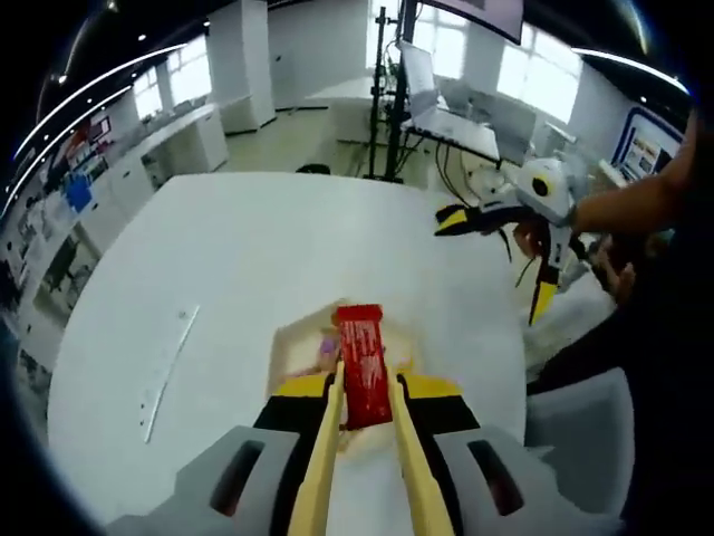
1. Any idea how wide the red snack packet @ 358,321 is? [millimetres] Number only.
23
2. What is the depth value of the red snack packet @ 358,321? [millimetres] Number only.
156
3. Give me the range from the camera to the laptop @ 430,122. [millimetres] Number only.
569
